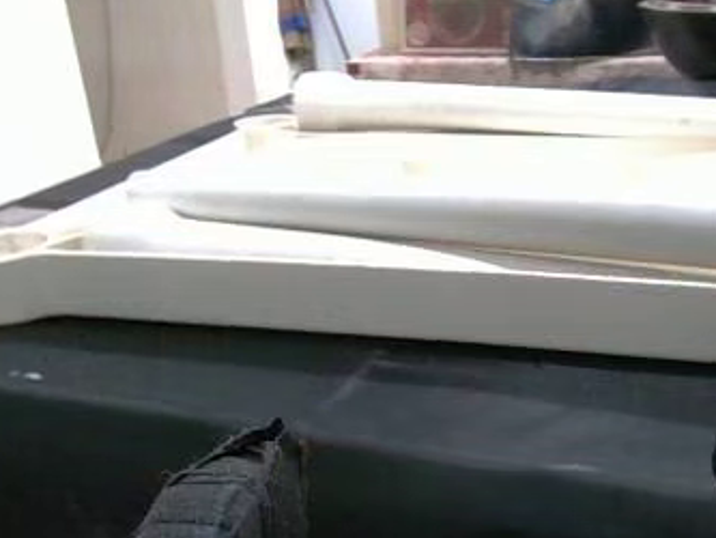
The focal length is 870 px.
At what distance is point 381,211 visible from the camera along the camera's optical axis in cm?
39.8

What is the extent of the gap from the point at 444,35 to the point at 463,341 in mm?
1030

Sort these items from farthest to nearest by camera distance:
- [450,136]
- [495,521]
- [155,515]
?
[450,136], [495,521], [155,515]

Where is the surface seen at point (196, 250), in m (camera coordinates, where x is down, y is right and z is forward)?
(-0.007, -0.073, 0.410)

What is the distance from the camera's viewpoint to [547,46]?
50.19 inches

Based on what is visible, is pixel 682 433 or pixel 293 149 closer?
pixel 682 433

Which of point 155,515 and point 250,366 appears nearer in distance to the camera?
point 155,515

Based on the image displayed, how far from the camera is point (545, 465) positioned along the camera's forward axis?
0.279 m

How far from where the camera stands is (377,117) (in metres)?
0.668

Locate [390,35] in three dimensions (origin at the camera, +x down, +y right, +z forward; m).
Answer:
(-0.345, 0.052, 1.349)

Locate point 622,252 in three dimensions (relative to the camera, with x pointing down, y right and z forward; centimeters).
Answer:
(-0.6, 10.8, 34.9)

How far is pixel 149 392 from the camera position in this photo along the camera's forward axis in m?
0.353

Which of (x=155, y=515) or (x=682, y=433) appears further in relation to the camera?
(x=682, y=433)

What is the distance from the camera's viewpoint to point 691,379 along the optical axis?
32.9 centimetres

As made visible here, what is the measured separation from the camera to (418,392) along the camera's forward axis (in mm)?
335

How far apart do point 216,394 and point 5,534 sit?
0.103 m

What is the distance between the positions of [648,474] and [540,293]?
0.099 m

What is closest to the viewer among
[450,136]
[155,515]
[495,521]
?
[155,515]

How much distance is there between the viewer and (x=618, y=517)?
10.18 inches

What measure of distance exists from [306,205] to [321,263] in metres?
0.046

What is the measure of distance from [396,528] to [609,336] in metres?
0.123

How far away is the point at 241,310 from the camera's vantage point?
39.7 cm

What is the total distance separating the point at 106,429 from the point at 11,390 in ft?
0.177
